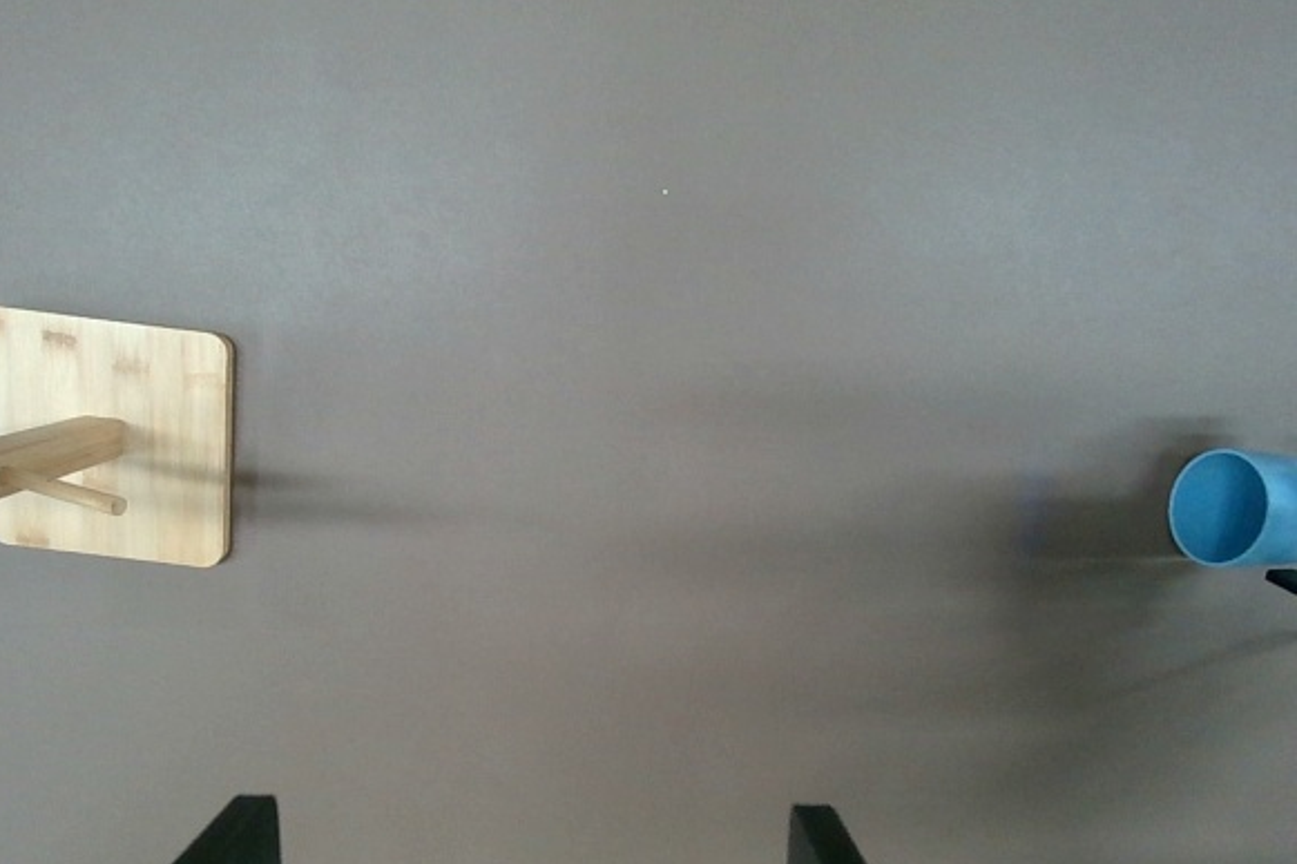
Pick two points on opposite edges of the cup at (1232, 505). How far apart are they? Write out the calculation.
Physical size ≈ 7.4 cm
Opposite edges: (1232, 449), (1232, 565)
Size in pixels = 565 - 449 = 116 px
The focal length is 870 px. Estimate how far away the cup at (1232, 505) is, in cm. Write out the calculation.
Depth = focal length × physical size / size in pixels = 870 × 7.4 / 116 = 55.5 cm
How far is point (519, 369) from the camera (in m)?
0.578
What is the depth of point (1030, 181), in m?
0.553
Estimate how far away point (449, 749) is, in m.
0.646
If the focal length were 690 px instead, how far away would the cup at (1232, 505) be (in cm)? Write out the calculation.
Depth = focal length × physical size / size in pixels = 690 × 7.4 / 116 = 44.0 cm
